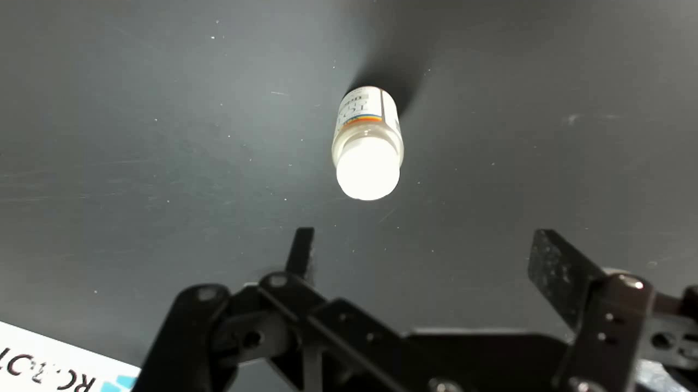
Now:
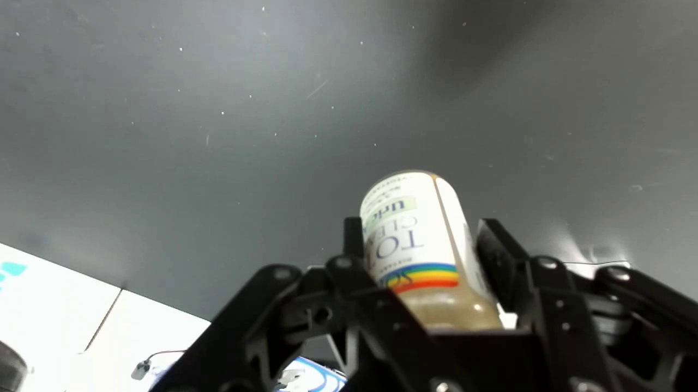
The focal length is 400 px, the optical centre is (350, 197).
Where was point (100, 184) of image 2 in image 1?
hidden
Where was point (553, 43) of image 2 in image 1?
[561, 169]
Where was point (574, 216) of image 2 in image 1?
hidden
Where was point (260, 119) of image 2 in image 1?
[342, 241]
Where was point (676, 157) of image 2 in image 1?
[679, 237]
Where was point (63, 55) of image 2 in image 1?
[198, 212]
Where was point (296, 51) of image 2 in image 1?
hidden
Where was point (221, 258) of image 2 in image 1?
hidden
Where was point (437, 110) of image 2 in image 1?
[479, 221]
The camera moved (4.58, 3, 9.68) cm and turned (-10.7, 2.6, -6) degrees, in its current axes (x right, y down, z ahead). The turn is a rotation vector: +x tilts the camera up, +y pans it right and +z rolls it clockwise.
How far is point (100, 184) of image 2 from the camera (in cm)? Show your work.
Match in image 1: hidden, so can't triangulate
Estimated depth ≈ 39.9 cm
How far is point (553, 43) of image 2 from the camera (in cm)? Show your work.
Match in image 1: (561, 169)
Lens distortion: small
Without the rotation = (561, 169) rotated by (10.7, -2.6, 6) degrees = (549, 115)
Disparity in y = 115 - 43 = 72 px
Pixels from centre = 115 - 197 = -82 px
Depth = (focal length × move down - pixels from centre × move ahead) / disparity = (400 × 3 - (-82) × 9.68) / 72 = (1200 - (-793.76)) / 72 = 1993.76 / 72 = 27.7 cm
